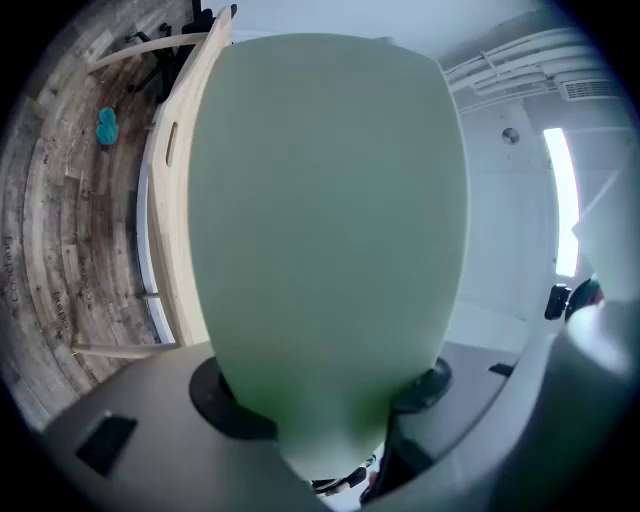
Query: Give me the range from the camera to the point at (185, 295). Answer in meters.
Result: It's about 0.403 m away.
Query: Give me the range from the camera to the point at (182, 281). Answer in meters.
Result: It's about 0.400 m away.
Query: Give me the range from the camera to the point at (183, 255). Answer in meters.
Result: It's about 0.395 m away.
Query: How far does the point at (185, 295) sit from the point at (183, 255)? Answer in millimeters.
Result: I get 136 mm.
